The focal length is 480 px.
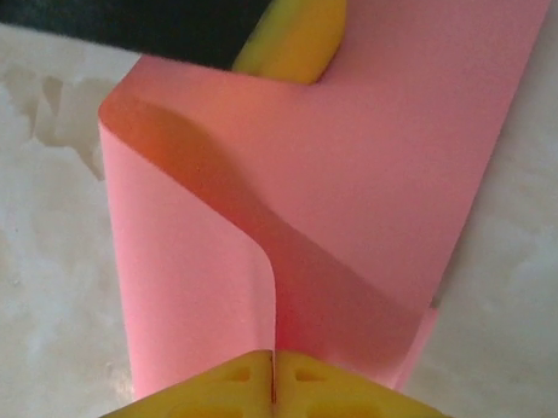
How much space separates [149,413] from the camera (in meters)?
0.07

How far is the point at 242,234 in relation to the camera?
0.11 meters

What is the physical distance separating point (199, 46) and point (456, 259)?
6.5cm

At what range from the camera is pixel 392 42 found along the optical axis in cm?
10.9

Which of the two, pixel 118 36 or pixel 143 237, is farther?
pixel 143 237

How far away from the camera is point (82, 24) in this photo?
0.225ft

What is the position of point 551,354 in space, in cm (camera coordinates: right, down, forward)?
(5.0, 2.7, 8.8)

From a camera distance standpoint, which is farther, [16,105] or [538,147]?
[16,105]

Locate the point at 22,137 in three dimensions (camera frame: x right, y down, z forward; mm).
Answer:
(-83, -23, 150)

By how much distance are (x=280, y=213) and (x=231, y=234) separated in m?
0.01

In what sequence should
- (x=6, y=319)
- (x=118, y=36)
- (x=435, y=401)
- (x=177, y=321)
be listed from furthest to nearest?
(x=6, y=319) > (x=177, y=321) > (x=435, y=401) > (x=118, y=36)

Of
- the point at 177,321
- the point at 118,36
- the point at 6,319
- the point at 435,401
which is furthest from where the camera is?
the point at 6,319

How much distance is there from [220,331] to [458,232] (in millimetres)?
57

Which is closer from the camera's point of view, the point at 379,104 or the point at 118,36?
the point at 118,36

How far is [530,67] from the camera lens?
0.327 feet

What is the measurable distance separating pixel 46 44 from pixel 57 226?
2.55 inches

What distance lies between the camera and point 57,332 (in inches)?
5.09

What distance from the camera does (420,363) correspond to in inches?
3.77

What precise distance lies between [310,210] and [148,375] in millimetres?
57

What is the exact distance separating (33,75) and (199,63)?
104mm

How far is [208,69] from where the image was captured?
0.13 meters

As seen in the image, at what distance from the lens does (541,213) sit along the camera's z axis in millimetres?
94

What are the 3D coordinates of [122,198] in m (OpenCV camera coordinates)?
(-0.043, -0.003, 0.130)
